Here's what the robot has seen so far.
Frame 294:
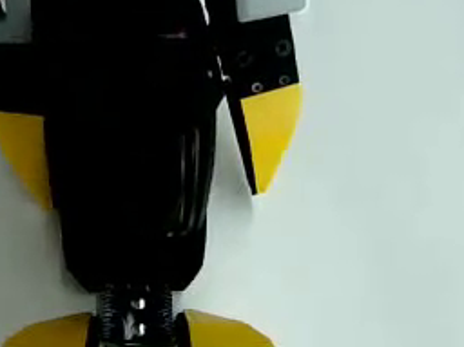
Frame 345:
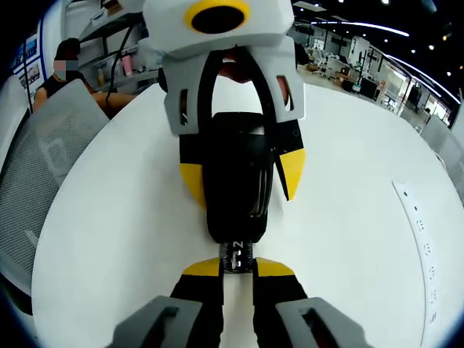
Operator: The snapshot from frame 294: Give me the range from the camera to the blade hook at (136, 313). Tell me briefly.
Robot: Around 11.3 cm.
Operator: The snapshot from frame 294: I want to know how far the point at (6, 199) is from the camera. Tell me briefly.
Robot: About 14.2 cm from the camera.
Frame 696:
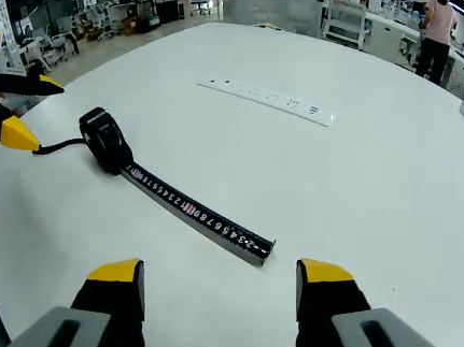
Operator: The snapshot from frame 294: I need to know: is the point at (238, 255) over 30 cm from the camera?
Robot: No
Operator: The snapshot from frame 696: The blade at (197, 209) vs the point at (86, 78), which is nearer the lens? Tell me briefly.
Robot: The blade at (197, 209) is closer.
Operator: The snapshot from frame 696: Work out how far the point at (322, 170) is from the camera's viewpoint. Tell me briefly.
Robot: 30.9 cm, roughly.
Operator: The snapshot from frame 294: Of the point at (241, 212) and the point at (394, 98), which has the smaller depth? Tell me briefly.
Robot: I'd say the point at (241, 212).
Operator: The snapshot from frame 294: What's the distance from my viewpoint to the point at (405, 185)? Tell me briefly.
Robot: 18.2 cm.
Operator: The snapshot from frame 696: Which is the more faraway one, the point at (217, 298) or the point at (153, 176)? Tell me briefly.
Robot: That's the point at (153, 176).
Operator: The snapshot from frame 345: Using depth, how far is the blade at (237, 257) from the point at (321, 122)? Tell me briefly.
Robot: That's roughly 29.2 cm.
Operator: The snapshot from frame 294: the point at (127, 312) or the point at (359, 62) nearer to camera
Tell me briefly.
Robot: The point at (127, 312), by the look of it.
